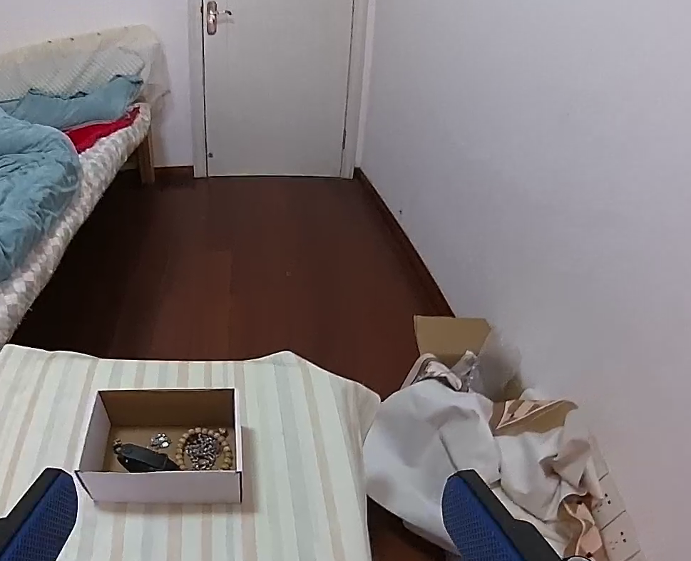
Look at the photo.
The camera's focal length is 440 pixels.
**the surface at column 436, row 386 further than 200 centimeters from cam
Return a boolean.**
False

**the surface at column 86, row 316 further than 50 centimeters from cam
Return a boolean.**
True

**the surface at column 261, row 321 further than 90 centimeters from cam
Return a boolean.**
True

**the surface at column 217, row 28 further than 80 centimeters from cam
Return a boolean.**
True

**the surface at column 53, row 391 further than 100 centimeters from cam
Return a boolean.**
False

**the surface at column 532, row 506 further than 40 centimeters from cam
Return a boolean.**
True

